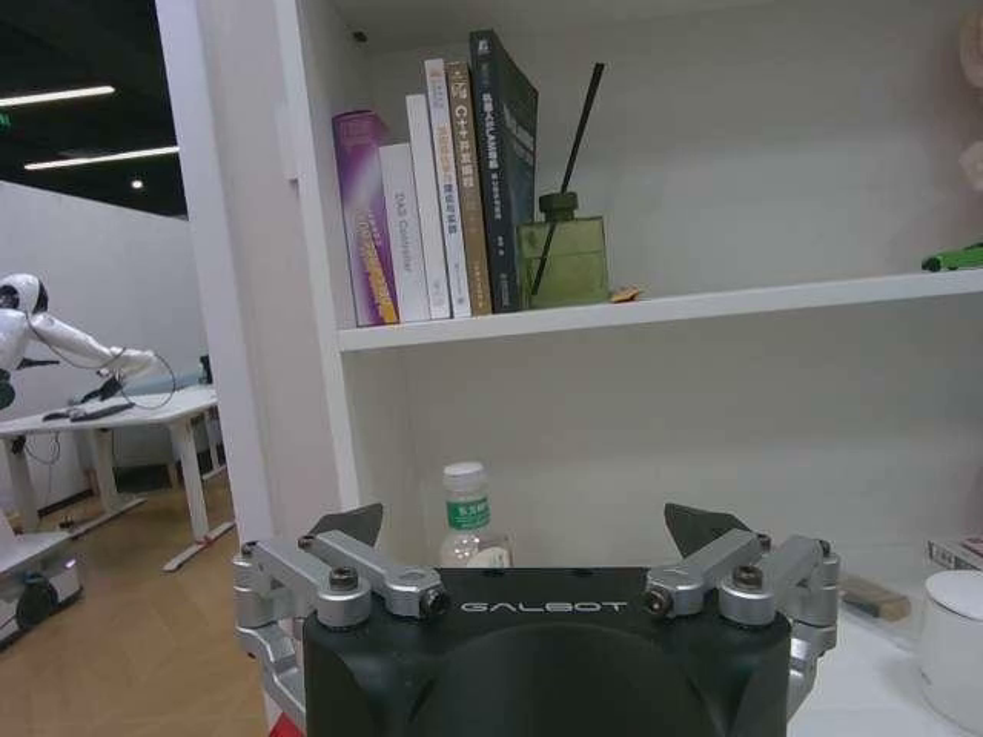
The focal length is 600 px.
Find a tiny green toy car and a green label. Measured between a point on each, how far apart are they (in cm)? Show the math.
Tiny green toy car: pixel (937, 261), depth: about 55.0 cm
Green label: pixel (466, 515), depth: about 57.2 cm
Difference in the image plane: about 49.5 cm
Depth difference = 57.2 - 55.0 = 2.2 cm
Distance = sqrt(difference in the image plane^2 + depth difference^2) = sqrt(49.5^2 + 2.2^2) = 49.5 cm
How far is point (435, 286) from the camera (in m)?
0.582
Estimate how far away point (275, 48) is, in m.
0.752
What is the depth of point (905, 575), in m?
0.693
